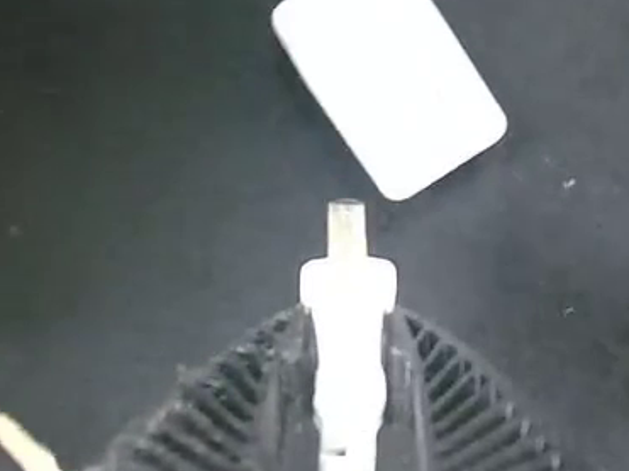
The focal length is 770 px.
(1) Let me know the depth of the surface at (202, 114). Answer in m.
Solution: 0.186
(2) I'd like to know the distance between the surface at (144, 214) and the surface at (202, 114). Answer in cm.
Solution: 2.9
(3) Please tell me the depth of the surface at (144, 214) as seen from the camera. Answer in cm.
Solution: 19.5
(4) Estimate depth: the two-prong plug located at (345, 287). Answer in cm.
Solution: 12.7
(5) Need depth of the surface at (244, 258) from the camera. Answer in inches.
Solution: 7.7
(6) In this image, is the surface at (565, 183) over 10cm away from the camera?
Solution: Yep.
